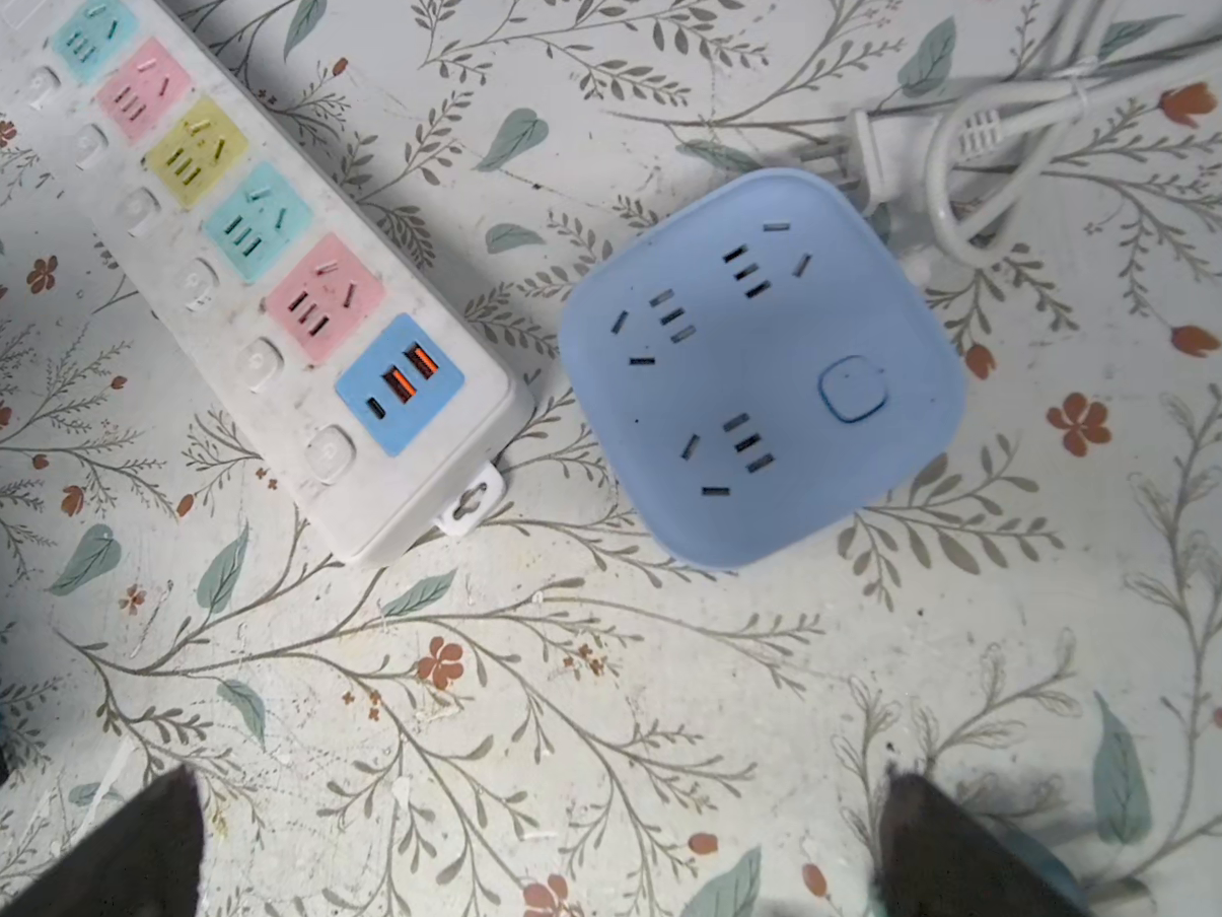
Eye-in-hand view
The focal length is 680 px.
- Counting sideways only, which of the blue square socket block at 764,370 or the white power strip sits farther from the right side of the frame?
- The white power strip
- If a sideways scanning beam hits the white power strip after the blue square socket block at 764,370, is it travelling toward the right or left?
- Left
